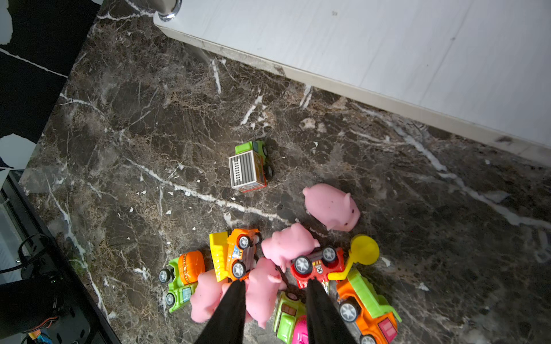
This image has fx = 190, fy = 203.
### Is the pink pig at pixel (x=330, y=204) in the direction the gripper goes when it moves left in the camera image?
no

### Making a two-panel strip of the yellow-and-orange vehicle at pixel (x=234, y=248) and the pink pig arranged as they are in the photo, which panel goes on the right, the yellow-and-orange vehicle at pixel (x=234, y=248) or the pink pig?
the pink pig

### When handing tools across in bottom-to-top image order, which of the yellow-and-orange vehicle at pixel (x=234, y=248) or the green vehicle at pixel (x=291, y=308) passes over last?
the yellow-and-orange vehicle

